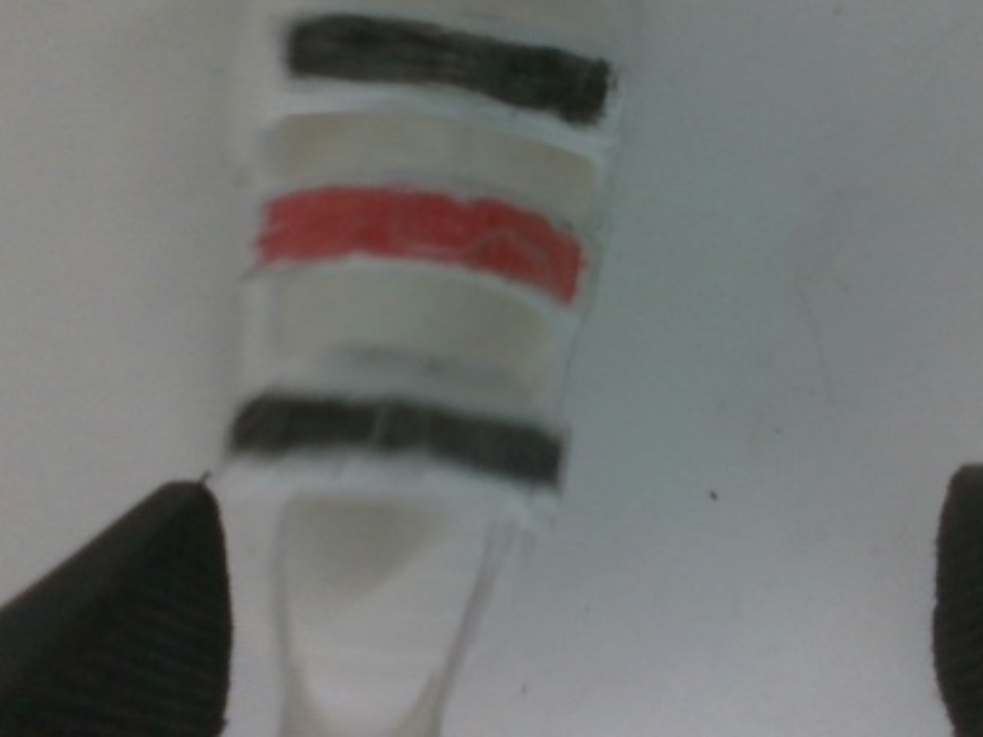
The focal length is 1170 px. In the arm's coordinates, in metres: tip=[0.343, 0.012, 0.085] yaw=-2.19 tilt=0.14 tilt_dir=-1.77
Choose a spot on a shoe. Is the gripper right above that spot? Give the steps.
Shoe: at (426, 247)
Where the gripper would land: (534, 420)
Error right in the picture ≈ -0.012 m
Error up in the picture ≈ 0.024 m
Picture right, in the arm's axes = (cos(yaw), sin(yaw)) = (cos(-2.19), sin(-2.19)) = (-0.580, -0.814)
Picture up, in the arm's axes = (-sin(yaw), cos(yaw)) = (0.814, -0.580)
Move = error right * picture right + error up * picture up = -0.012 * (-0.580, -0.814) + 0.024 * (0.814, -0.580) = (0.026, -0.004) m
New position = tip + move = (0.343, 0.012) + (0.026, -0.004) = (0.369, 0.008) m
Length of the move = sqrt(0.026^2 + (-0.004)^2) = 0.026 m
Lined up (within 0.02 m)? 0.026 >= 0.02, so no
